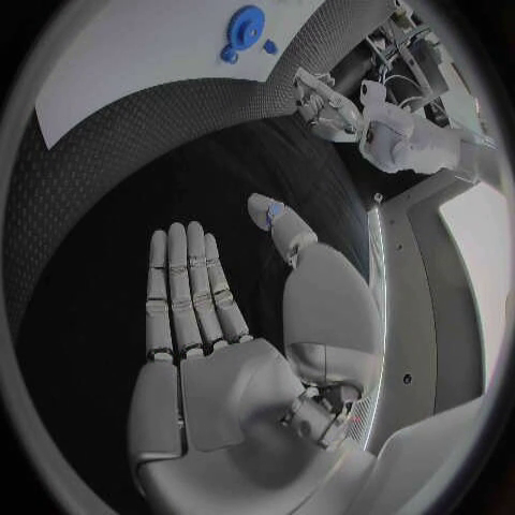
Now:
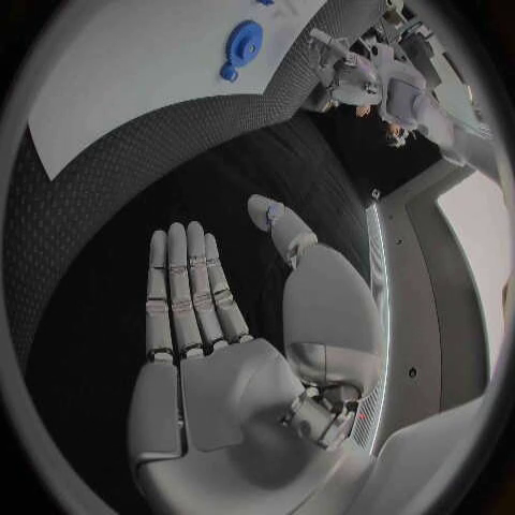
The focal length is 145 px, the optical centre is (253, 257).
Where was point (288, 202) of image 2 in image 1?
[288, 197]
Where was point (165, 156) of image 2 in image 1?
[163, 135]
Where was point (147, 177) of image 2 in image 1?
[144, 155]
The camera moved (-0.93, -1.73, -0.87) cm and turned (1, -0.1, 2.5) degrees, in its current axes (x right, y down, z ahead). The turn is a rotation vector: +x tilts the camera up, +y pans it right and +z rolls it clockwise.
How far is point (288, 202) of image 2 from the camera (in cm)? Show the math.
Same point in image 1: (288, 197)
Lens distortion: too large to triangulate
Depth by eye ≈ 106.3 cm
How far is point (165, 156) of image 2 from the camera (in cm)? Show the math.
Same point in image 1: (163, 135)
Lens distortion: too large to triangulate
Depth by eye ≈ 19.1 cm
